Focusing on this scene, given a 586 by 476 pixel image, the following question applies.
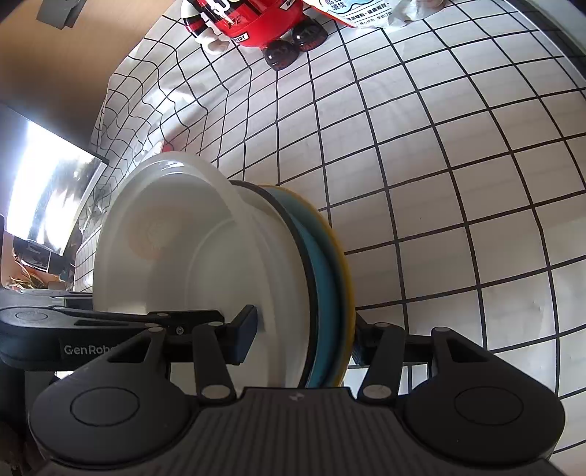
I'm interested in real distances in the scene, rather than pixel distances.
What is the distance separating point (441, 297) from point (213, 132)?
352mm

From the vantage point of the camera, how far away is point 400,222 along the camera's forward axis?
17.3 centimetres

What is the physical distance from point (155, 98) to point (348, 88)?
34.6 cm

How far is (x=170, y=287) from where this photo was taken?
0.16 m

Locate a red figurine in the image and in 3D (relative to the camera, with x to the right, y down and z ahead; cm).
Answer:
[256, 22], at (-4.2, -24.0, 21.5)

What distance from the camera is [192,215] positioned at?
0.14 m

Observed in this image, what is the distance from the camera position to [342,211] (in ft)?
0.66

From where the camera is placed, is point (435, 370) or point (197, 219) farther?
point (197, 219)

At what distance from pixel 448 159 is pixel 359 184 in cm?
7.1

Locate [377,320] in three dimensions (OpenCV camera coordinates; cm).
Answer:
(5.3, 4.8, 16.7)

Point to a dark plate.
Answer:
(310,278)

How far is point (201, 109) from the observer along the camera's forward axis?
382 millimetres

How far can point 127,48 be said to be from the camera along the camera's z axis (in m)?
0.30

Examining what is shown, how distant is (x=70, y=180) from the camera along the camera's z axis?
1.464ft

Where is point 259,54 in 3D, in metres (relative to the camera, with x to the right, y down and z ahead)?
(-0.052, -0.282, 0.325)

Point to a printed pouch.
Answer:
[366,13]

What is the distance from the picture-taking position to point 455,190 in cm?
15.3

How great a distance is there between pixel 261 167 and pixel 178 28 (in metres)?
0.31

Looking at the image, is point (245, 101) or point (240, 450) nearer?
point (240, 450)
